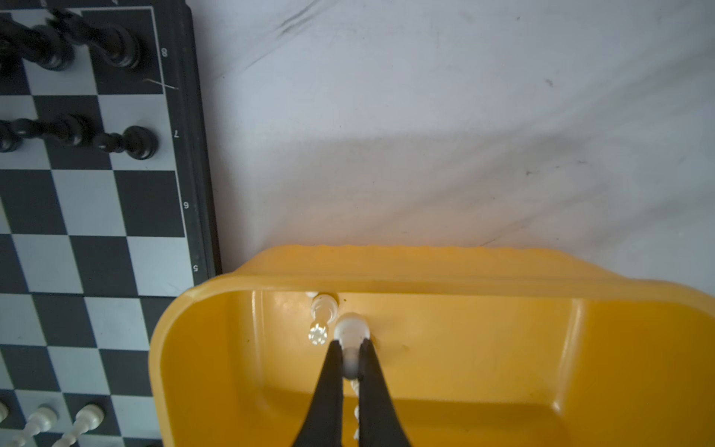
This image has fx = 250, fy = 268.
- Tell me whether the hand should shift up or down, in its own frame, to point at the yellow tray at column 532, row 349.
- Down.
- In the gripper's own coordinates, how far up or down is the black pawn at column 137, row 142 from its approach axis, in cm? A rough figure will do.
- Up 6cm.
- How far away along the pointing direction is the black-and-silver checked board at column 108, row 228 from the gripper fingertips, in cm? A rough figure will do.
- 6cm.
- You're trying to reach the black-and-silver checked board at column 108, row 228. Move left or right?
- Left.
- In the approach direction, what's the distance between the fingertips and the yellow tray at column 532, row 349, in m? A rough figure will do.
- 0.05m.
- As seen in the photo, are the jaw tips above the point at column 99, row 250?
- No.
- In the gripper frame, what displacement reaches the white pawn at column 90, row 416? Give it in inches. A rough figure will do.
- Left 7in; down 4in; forward 1in.
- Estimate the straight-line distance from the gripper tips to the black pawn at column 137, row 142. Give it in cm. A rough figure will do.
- 13cm.
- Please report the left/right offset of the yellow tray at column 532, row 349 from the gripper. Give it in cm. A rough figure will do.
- Right 12cm.
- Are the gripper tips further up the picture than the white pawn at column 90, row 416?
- Yes.
